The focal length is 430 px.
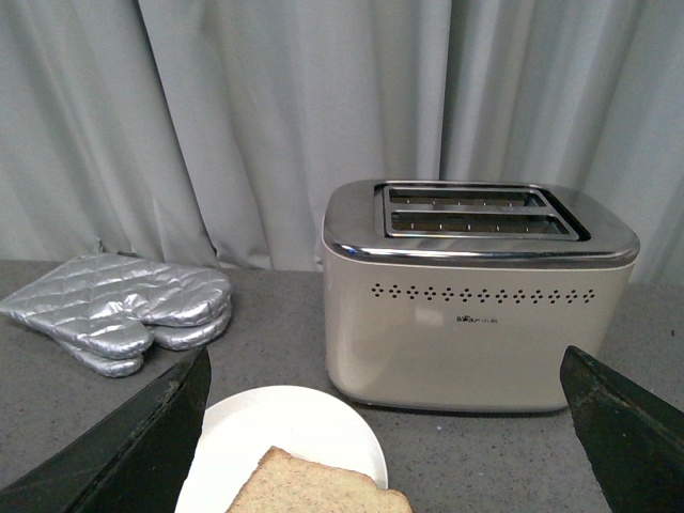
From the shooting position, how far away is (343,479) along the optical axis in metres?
0.318

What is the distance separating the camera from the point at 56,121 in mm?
533

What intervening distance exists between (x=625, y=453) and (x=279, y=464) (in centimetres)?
30.6

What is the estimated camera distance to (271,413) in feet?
1.308

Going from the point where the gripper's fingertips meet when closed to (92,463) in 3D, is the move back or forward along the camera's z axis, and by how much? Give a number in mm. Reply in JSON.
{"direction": "back", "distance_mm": 37}

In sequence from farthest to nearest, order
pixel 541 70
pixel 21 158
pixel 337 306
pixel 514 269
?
pixel 21 158
pixel 541 70
pixel 337 306
pixel 514 269

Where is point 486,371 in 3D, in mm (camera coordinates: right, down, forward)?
(123, 94, 361)

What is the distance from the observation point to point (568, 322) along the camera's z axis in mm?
333

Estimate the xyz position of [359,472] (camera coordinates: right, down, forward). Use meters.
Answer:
(0.013, 0.159, 0.319)

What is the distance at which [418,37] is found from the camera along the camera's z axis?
47.6 centimetres

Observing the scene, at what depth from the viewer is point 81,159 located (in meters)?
0.574

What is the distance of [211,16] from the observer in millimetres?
472

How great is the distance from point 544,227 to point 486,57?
23.4 cm

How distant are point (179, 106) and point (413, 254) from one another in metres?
0.347

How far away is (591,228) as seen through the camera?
0.339 m

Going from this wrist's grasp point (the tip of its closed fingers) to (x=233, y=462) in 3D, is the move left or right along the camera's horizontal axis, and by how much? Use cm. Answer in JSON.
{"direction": "left", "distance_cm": 10.1}

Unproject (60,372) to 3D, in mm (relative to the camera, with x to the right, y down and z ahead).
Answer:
(-304, 120, 454)

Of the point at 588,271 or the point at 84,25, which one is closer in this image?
the point at 588,271

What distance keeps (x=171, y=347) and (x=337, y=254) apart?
0.850 ft

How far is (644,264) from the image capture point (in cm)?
58.3

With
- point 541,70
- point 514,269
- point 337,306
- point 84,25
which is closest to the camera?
point 514,269

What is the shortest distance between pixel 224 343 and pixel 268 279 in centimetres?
13.4

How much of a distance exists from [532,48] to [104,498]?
1.887ft

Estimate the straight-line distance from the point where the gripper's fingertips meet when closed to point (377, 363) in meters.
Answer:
0.278

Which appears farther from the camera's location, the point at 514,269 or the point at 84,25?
the point at 84,25

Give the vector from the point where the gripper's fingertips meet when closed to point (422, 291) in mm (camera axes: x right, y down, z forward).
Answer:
(53, 0, 222)

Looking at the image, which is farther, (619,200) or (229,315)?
(619,200)
